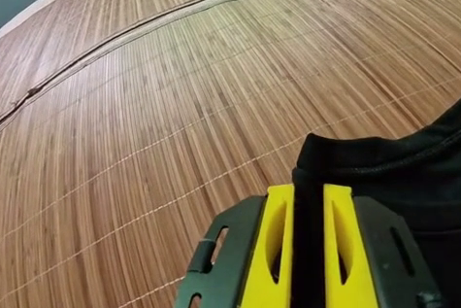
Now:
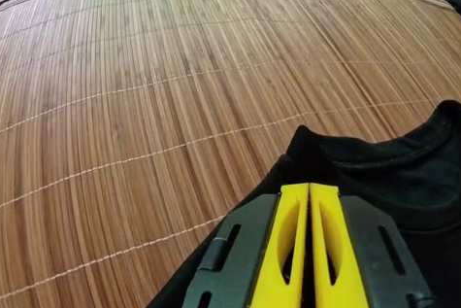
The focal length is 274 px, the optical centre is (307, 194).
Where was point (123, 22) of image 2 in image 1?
[142, 83]
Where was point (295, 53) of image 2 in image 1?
[303, 67]
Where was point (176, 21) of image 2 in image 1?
[187, 69]
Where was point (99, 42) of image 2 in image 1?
[125, 107]
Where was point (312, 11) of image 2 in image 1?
[320, 17]
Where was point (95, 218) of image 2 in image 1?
[137, 261]
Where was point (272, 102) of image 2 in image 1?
[282, 125]
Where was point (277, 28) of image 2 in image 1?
[283, 47]
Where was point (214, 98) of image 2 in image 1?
[226, 135]
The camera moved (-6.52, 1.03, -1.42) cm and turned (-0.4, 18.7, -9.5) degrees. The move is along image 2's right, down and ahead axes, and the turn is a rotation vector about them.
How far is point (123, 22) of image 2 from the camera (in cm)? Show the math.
In image 1: (142, 83)
Lens distortion: too large to triangulate
Estimated depth ≈ 24.7 cm
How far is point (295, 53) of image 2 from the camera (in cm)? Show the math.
In image 1: (303, 67)
Lens distortion: too large to triangulate
Estimated depth ≈ 31.7 cm
